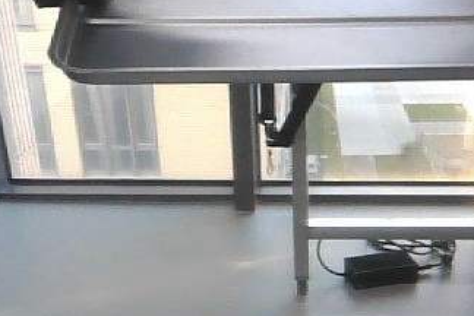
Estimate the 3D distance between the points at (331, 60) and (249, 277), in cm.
160.2
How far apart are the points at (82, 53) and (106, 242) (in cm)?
182.1
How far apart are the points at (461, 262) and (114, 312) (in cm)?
90.4
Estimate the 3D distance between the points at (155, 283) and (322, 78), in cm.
160.6
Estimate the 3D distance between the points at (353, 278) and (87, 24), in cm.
153.5
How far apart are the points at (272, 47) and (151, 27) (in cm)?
6.1
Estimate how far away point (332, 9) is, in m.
0.360
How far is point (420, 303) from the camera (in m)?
1.762
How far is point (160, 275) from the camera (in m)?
1.896
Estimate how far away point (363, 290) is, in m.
1.835
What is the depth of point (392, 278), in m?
1.849
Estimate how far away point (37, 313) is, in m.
1.763
